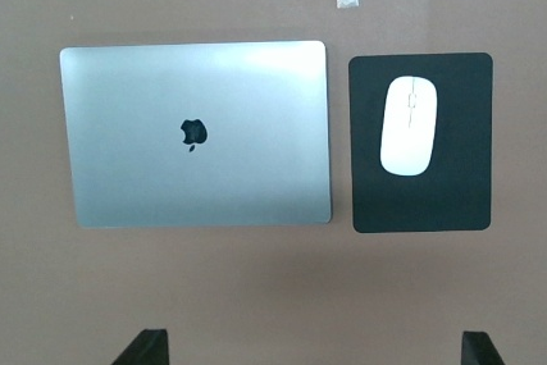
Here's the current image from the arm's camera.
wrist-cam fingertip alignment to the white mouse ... 82 millimeters to the right; 73 millimeters up
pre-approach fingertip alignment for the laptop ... 149 millimeters to the left; 51 millimeters up
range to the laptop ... 566 millimeters
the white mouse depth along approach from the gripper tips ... 413 millimeters
